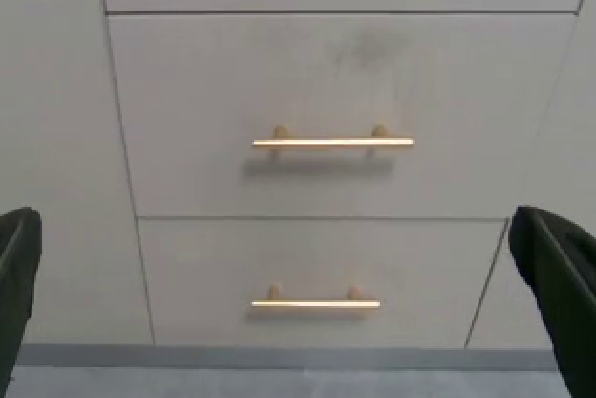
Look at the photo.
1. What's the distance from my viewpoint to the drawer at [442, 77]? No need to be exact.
Around 58 centimeters.
